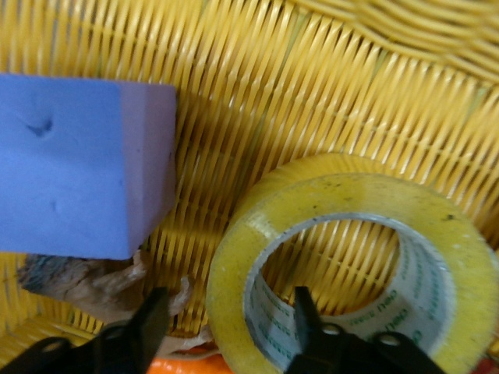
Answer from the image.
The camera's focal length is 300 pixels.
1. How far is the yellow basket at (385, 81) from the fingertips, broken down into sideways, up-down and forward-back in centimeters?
right: 7.1, up: 11.1, back: 1.6
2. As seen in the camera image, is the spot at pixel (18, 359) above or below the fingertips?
below
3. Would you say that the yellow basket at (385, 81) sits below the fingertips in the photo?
no
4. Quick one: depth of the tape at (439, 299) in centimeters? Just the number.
12.3
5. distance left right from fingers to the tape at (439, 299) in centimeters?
right: 8.8
